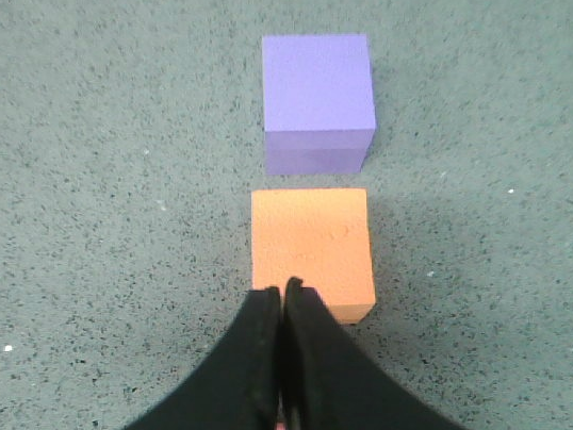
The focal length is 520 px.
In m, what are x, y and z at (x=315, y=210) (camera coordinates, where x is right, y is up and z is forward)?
(0.015, 0.002, 0.264)

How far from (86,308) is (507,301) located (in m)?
0.245

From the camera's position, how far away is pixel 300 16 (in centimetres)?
37.5

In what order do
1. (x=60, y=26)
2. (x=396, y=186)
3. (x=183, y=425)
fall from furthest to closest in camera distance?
1. (x=60, y=26)
2. (x=396, y=186)
3. (x=183, y=425)

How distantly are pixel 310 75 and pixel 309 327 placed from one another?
8.50 inches

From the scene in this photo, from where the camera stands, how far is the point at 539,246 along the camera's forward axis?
0.324 meters

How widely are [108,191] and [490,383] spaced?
25.2 cm

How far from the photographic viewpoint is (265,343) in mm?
92

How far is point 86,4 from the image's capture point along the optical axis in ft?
1.227

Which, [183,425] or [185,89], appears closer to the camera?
[183,425]

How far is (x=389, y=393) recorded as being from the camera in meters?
0.076

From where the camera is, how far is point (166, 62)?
36.0 cm

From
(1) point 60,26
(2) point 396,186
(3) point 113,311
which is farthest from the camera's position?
(1) point 60,26

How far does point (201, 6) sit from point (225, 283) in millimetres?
204

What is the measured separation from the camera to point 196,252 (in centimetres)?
31.6

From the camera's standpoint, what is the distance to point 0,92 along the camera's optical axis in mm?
349

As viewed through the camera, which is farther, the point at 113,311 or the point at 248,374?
the point at 113,311

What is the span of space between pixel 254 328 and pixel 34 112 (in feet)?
1.008

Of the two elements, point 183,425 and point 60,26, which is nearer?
point 183,425

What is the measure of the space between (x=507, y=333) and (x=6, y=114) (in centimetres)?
34.1

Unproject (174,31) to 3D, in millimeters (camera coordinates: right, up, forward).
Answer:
(-80, 130, 368)

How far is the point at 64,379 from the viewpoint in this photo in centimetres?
29.0

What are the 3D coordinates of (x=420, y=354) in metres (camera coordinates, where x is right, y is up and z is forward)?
(0.076, -0.079, 0.300)
